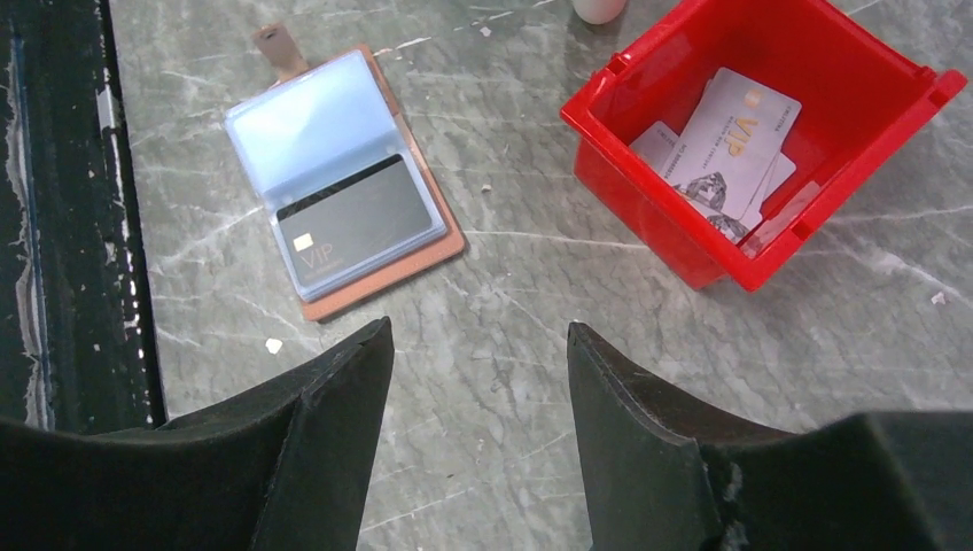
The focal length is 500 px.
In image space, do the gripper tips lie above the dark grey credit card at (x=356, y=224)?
no
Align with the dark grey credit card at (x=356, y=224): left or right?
left
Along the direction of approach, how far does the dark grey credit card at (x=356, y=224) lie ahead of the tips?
13.2 centimeters
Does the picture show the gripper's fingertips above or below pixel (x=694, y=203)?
below
